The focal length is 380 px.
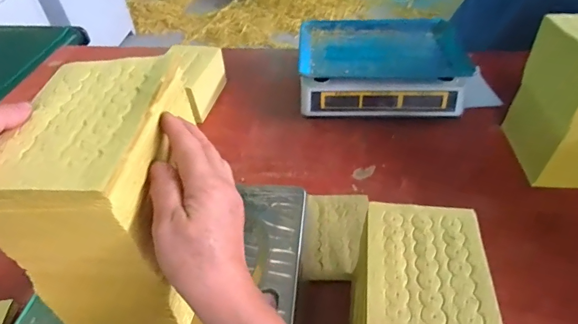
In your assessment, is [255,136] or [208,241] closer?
[208,241]

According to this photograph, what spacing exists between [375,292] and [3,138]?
33.9 cm

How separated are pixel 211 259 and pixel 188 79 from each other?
0.569 m

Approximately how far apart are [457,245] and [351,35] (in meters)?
0.570

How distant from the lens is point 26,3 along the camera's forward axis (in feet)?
6.248

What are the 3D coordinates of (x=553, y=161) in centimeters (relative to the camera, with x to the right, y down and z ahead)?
(40.2, -0.1, 57.0)

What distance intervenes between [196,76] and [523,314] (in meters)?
0.669

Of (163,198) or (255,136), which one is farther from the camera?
(255,136)

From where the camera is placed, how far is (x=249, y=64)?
37.03 inches

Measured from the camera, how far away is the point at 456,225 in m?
0.408

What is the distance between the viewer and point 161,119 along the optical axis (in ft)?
1.025

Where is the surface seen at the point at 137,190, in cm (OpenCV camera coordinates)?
(-11.2, 2.1, 27.7)

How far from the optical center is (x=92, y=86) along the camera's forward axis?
1.076ft

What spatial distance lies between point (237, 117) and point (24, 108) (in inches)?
20.41

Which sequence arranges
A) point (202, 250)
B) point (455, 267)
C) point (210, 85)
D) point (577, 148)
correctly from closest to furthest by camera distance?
point (202, 250)
point (455, 267)
point (577, 148)
point (210, 85)

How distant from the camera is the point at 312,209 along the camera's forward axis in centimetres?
60.8

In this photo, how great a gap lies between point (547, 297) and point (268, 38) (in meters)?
2.620

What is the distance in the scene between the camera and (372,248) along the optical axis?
15.55 inches

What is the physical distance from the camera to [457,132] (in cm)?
70.8

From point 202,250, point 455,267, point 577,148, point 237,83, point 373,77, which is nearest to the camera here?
point 202,250

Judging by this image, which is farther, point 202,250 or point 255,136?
point 255,136

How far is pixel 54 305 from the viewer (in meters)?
0.347

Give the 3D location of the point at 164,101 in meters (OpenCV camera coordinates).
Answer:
(-0.105, -0.051, 0.318)
